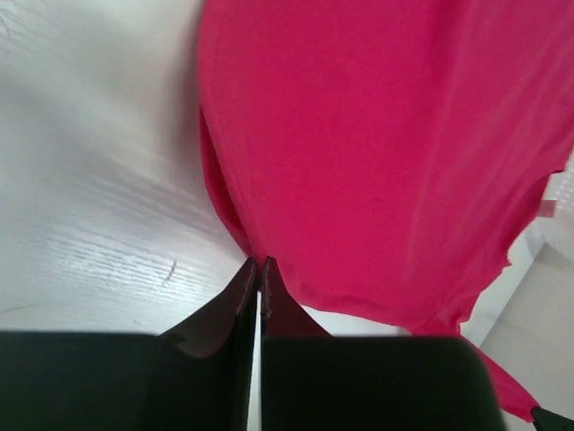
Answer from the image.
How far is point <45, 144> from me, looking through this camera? Roughly 15.4 cm.
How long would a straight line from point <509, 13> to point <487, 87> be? Roughly 6.0 cm.
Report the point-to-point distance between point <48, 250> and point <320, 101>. Roughly 16.6 cm.
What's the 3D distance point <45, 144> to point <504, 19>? Roughly 36.0 cm.
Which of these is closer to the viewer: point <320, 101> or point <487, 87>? Point <320, 101>.
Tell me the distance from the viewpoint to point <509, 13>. Roughly 33.4 cm.
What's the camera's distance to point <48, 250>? Roughly 17.1 cm.
